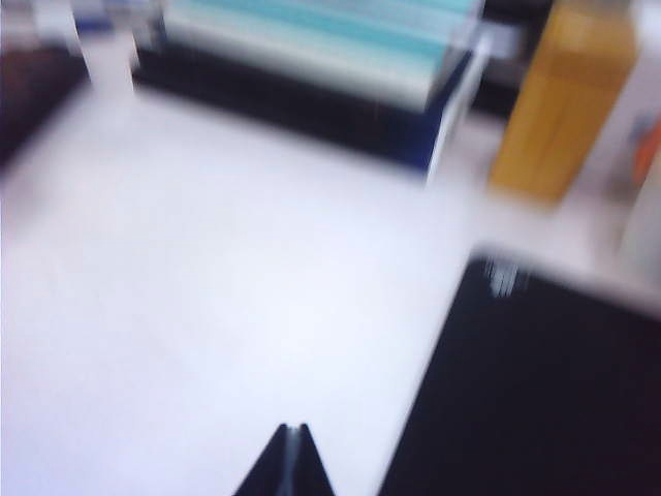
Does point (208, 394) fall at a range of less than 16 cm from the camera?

no

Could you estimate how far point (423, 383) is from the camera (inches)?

9.8 in

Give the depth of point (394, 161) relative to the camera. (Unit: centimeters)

38.3 cm

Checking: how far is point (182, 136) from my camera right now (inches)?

15.9 in

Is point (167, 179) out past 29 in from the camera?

no

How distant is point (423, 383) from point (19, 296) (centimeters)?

23.6 cm

